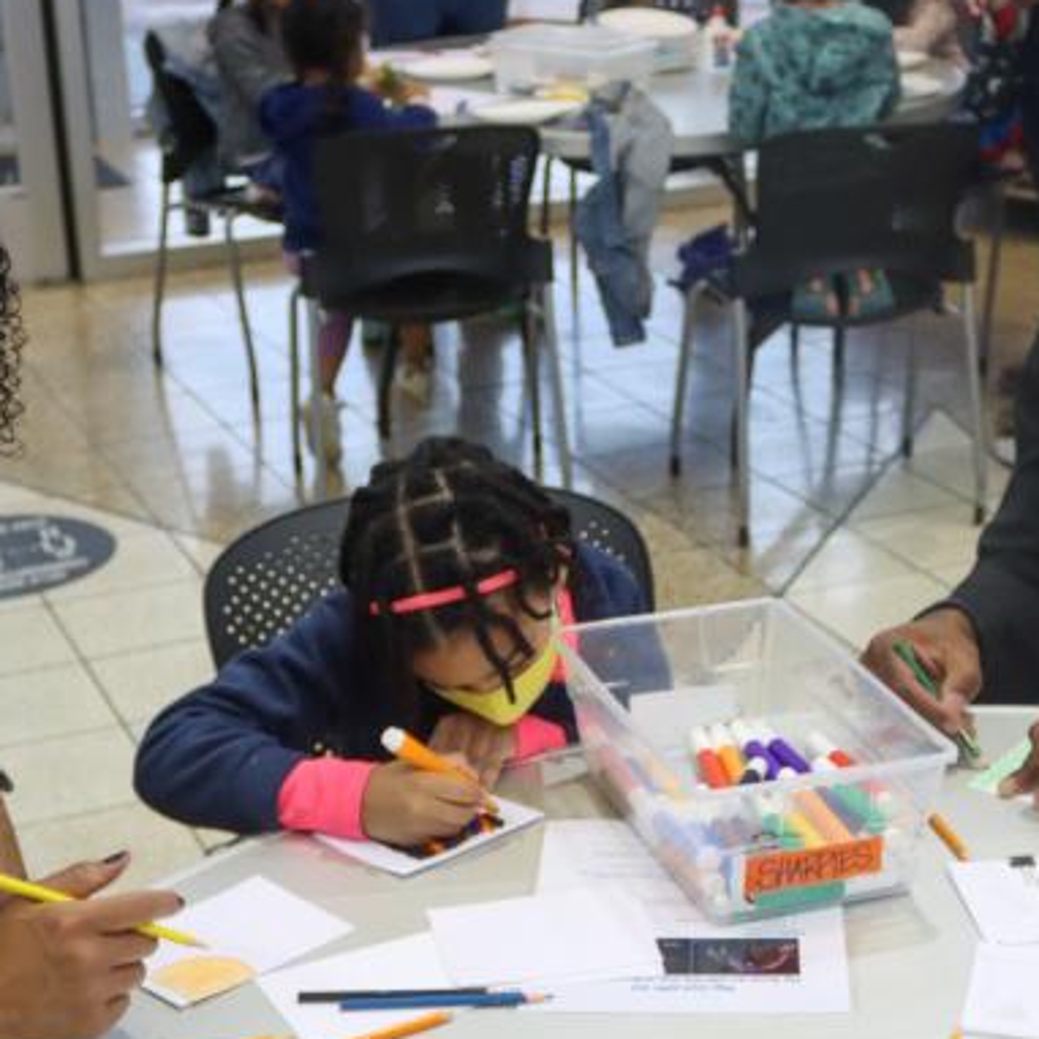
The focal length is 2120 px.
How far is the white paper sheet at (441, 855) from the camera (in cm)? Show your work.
Edges: (342, 857), (539, 811)
Physical size ≈ 17.9 cm
Size in pixels = sqrt((539 - 342)^2 + (857 - 811)^2) = 202 px
Distance = focal length * physical size / size in pixels = 2120 * 17.9 / 202 = 187.9 cm
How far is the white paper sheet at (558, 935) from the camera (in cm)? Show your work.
Edges: (437, 950), (653, 932)
Physical size ≈ 17.7 cm
Size in pixels = sqrt((653 - 437)^2 + (950 - 932)^2) = 217 px
Distance = focal length * physical size / size in pixels = 2120 * 17.7 / 217 = 172.9 cm
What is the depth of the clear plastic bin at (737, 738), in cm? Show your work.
Edges: (586, 758), (958, 758)
Physical size ≈ 33.2 cm
Size in pixels = 958 - 586 = 372 px
Distance = focal length * physical size / size in pixels = 2120 * 33.2 / 372 = 189.2 cm
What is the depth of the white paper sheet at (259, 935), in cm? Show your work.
Edges: (144, 987), (322, 907)
Physical size ≈ 16.1 cm
Size in pixels = sqrt((322 - 144)^2 + (987 - 907)^2) = 195 px
Distance = focal length * physical size / size in pixels = 2120 * 16.1 / 195 = 175.0 cm
